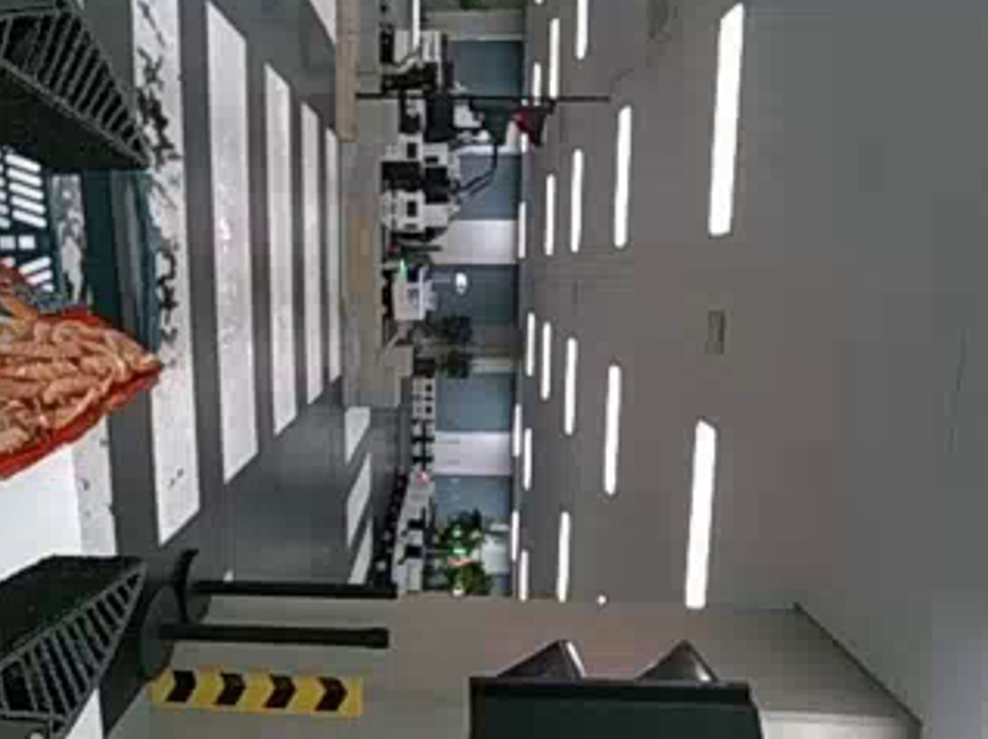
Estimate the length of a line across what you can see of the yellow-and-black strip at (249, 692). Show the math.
Real size: about 78.7 cm
Endpoints: (150, 686), (361, 699)
Apparent size = sqrt((361 - 150)^2 + (699 - 686)^2) = 211 px
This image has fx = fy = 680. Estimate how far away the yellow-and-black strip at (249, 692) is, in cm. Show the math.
Distance from the camera = focal length * real size / apparent size = 680 * 78.7 / 211 = 253.6 cm
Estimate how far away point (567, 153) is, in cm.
916.9
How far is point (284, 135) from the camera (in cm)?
432.6
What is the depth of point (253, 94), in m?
3.675
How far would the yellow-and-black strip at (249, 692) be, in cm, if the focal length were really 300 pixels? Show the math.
Distance from the camera = focal length * real size / apparent size = 300 * 78.7 / 211 = 111.9 cm
